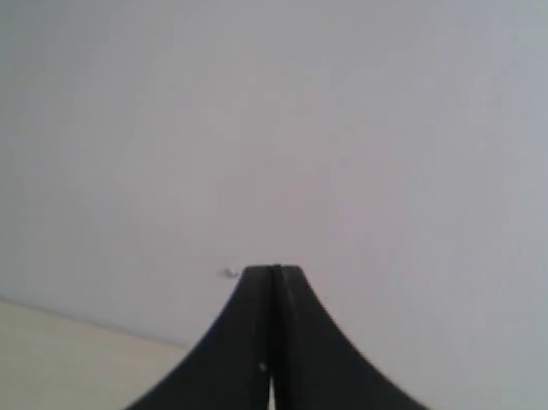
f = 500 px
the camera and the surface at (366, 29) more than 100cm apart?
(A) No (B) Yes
(A)

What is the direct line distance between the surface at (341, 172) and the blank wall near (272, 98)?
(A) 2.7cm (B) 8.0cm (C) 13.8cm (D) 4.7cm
(C)

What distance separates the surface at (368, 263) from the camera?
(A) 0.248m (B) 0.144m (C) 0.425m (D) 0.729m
(D)

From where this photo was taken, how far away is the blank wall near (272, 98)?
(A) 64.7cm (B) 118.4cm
(A)

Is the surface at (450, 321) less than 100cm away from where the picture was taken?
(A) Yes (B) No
(A)

